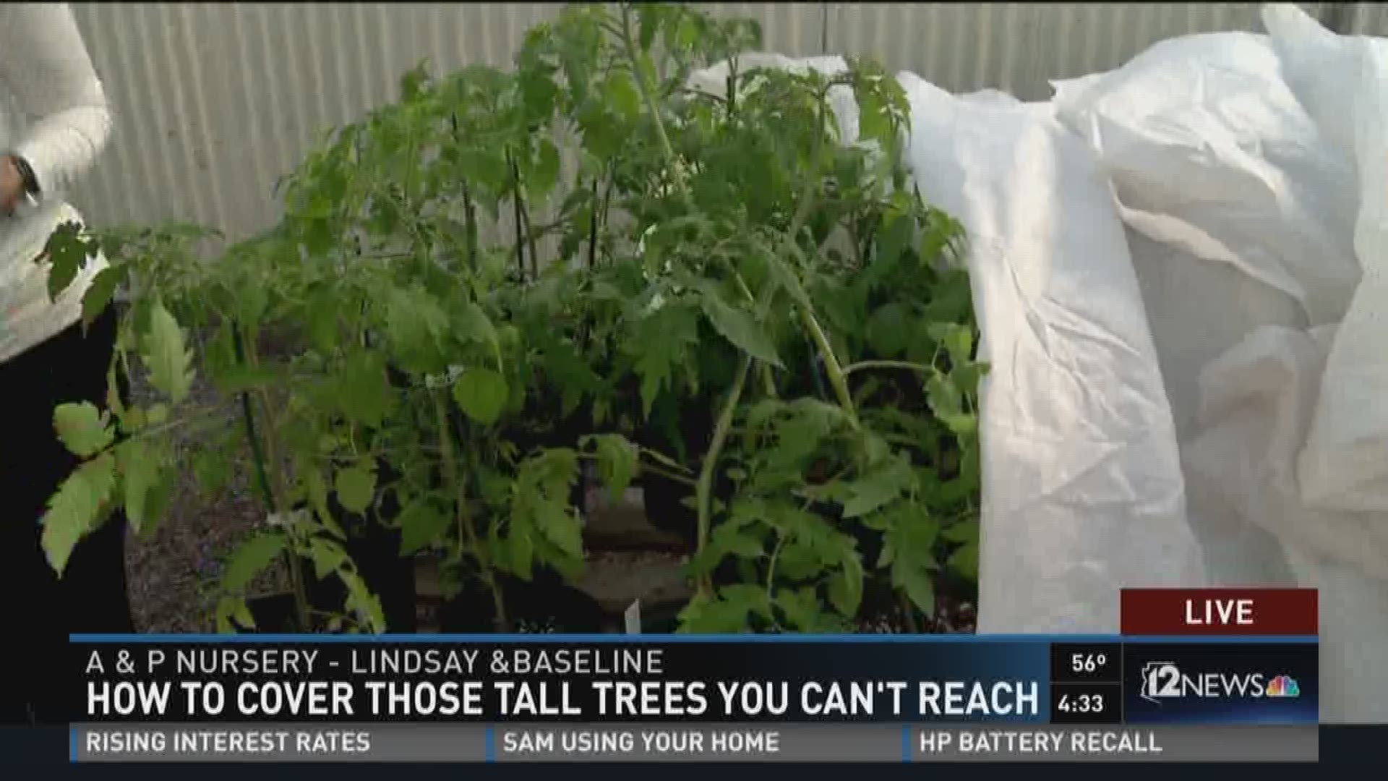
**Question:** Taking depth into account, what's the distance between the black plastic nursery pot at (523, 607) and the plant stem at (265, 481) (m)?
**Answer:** 0.33 meters

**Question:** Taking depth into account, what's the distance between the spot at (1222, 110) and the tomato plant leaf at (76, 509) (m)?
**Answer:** 1.14 meters

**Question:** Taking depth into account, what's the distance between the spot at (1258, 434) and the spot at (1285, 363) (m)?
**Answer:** 0.08 meters

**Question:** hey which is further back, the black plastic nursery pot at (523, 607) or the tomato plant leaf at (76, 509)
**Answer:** the black plastic nursery pot

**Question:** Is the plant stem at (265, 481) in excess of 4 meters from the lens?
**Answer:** no

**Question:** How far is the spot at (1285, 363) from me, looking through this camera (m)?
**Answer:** 2.01 meters

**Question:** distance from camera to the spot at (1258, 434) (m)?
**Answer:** 2.06 meters

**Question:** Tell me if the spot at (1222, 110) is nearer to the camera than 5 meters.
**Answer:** yes

